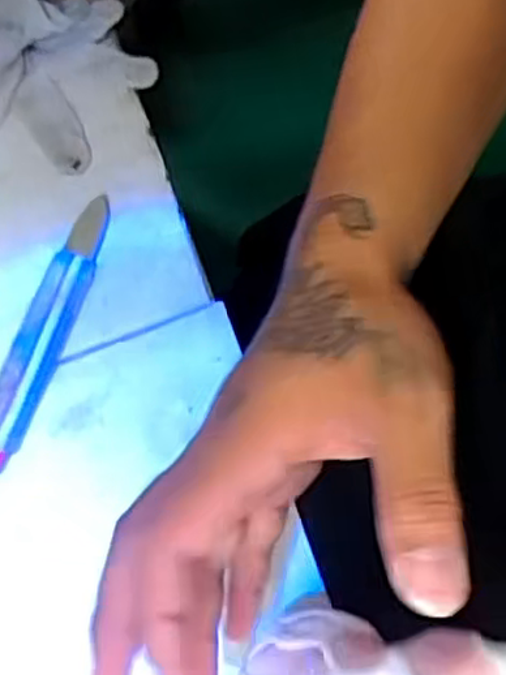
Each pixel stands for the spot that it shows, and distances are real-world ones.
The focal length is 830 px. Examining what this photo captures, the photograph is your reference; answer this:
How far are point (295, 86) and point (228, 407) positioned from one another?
3.909 feet

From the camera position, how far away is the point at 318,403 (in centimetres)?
27.3

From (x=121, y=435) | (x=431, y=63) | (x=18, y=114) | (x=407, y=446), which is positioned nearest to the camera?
(x=407, y=446)

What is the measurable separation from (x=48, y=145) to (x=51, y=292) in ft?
0.331

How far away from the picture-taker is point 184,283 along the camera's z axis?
48.2 centimetres

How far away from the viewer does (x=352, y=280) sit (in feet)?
0.988

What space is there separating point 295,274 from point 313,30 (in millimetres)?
1205

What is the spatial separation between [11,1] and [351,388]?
0.383 meters

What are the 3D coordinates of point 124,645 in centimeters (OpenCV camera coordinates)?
(-4.5, 10.7, 30.3)

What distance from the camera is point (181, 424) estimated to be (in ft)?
1.511

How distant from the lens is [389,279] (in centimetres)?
30.5

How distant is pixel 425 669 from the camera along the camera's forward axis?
0.877 feet

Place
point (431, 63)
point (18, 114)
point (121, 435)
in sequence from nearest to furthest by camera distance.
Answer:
point (431, 63) < point (121, 435) < point (18, 114)

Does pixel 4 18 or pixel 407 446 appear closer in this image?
pixel 407 446

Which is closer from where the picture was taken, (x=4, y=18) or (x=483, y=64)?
(x=483, y=64)

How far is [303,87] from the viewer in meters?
1.386

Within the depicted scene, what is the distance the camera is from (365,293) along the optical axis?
11.75 inches

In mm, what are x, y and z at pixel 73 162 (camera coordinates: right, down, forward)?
(-111, -108, 505)

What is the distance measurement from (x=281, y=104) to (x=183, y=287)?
976 millimetres

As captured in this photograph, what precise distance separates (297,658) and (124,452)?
16.6cm

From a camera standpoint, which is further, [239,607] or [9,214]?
[9,214]

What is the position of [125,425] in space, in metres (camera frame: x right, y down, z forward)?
(-0.069, 0.047, 0.459)

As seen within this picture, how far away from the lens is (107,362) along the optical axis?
0.471m
